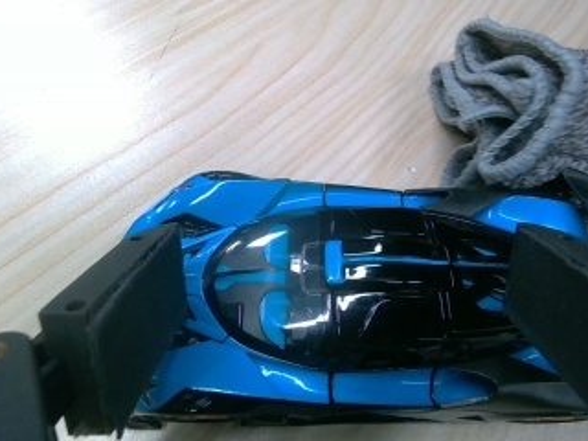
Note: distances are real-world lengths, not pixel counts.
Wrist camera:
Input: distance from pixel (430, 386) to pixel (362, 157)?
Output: 0.094 m
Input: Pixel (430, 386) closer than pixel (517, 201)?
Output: yep
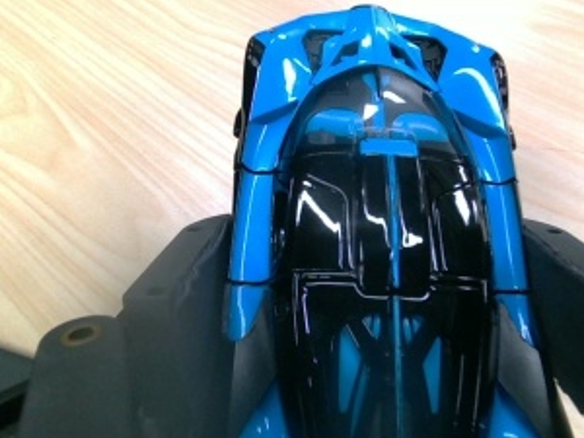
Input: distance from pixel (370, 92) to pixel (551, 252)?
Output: 0.047 m
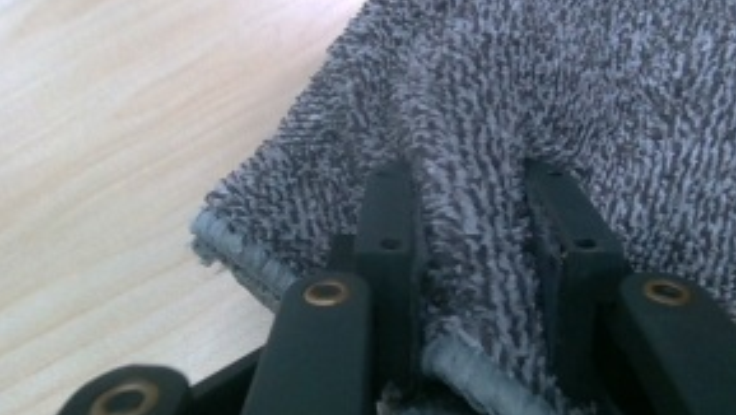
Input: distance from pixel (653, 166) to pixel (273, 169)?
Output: 0.069 m
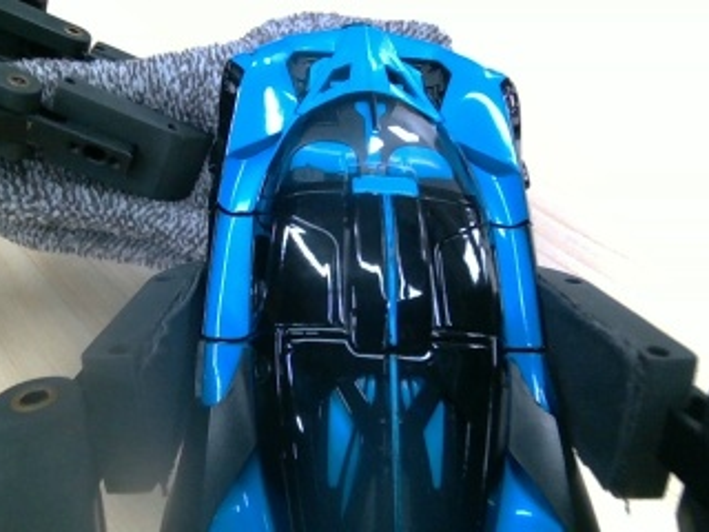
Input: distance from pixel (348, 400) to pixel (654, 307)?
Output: 0.156 m
